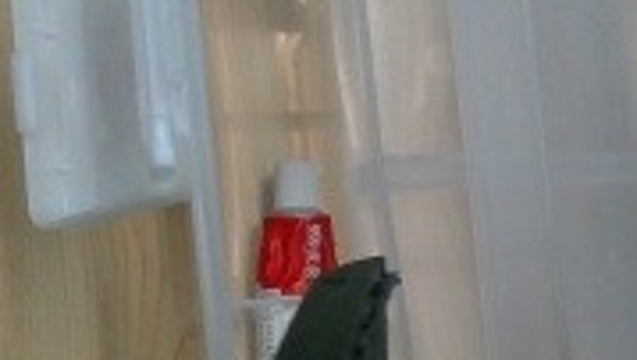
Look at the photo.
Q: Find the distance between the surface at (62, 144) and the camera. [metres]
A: 0.20 metres
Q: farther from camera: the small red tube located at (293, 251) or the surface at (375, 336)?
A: the small red tube located at (293, 251)
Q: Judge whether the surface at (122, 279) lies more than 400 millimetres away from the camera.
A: no
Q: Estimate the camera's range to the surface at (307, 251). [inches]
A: 10 inches
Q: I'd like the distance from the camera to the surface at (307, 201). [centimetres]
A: 25 centimetres
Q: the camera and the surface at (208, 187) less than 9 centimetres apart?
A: no
